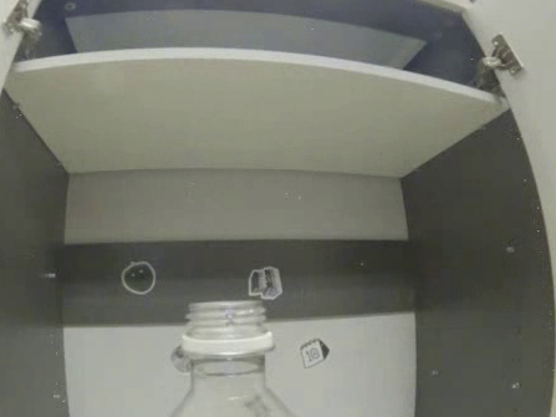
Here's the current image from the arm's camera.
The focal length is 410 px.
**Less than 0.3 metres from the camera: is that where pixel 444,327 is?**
no

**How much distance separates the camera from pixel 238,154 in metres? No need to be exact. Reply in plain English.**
The camera sees pixel 238,154 at a depth of 0.55 metres.

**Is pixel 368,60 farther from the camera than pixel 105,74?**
yes

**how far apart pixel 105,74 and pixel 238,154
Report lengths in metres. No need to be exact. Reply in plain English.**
Measured in 3D, the distance from pixel 105,74 to pixel 238,154 is 0.25 metres.

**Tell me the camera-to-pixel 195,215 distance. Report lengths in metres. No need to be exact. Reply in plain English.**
From the lens, pixel 195,215 is about 0.55 metres away.

